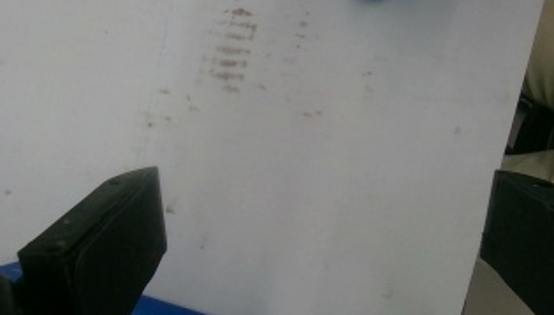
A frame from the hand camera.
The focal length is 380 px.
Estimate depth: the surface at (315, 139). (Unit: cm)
31.8 centimetres
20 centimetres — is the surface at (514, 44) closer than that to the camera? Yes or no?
No
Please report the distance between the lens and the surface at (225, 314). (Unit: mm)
324 millimetres
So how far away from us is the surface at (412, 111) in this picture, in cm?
30.9 centimetres
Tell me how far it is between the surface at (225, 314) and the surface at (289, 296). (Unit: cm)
5.7 centimetres
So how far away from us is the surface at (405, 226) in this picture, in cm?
30.7 centimetres
